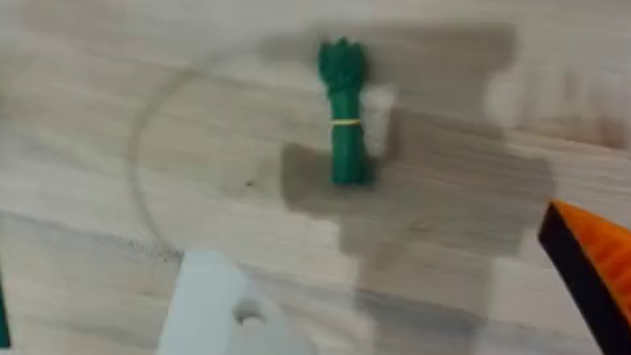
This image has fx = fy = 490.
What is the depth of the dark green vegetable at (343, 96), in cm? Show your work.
Physical size ~ 9.7 cm
Endpoints: (341, 37), (347, 184)
Apparent size = sqrt((347 - 341)**2 + (184 - 37)**2) = 147 px
Distance = focal length * physical size / apparent size = 490 * 9.7 / 147 = 32.3 cm
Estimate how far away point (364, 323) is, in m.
0.376
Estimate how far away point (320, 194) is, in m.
0.361
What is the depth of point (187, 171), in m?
0.370
